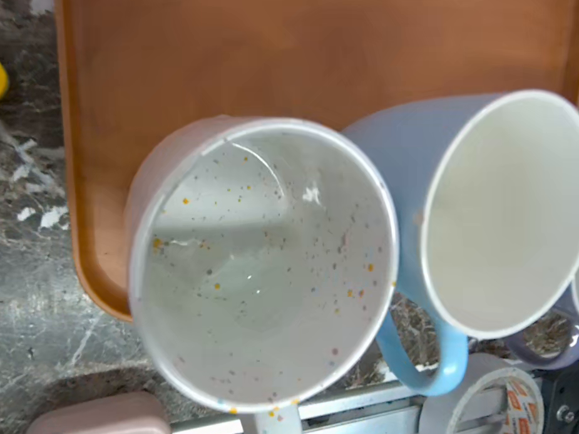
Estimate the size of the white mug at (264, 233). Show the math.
True size ≈ 8.8 cm
Opposite edges: (252, 413), (273, 118)
Size in pixels = √((273 - 252)² + (413 - 118)²) = 296 px
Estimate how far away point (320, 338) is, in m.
0.158
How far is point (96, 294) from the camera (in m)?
0.196
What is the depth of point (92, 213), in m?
0.197
